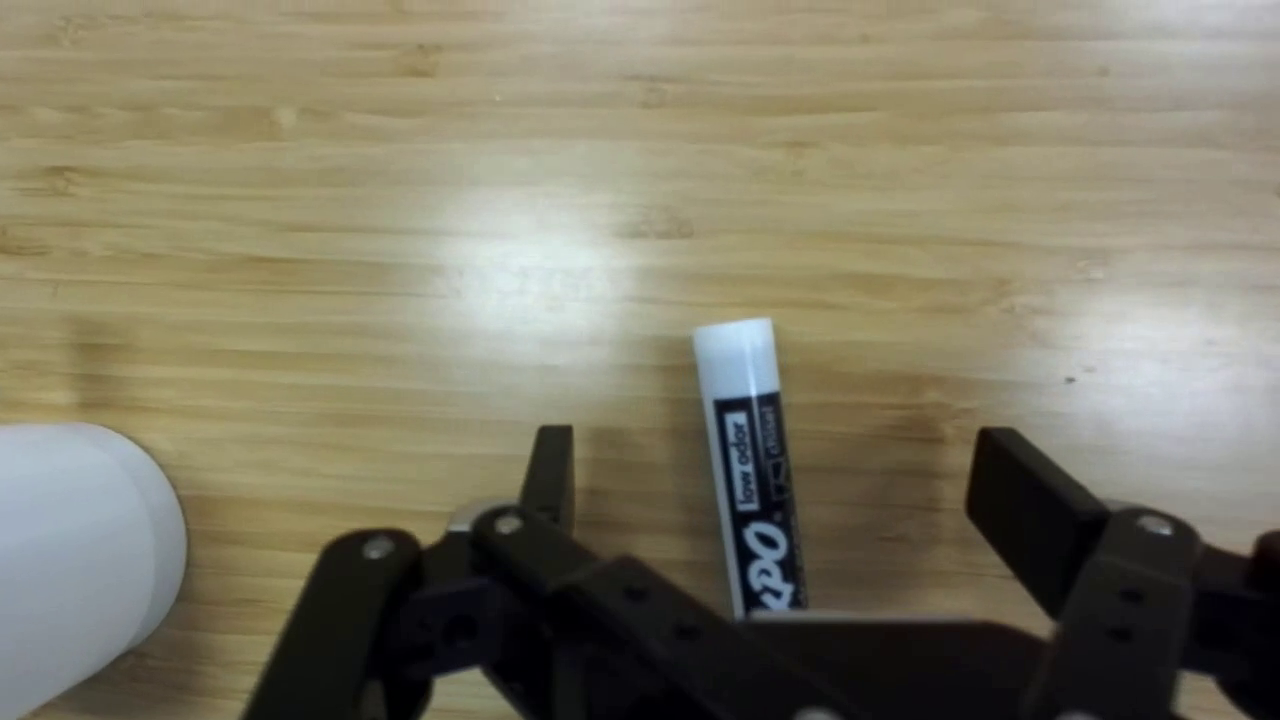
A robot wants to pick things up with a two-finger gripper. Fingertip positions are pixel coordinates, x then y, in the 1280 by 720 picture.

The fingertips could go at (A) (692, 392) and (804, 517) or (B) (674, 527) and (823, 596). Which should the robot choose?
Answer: B

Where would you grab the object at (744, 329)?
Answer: [[665, 465], [832, 443]]

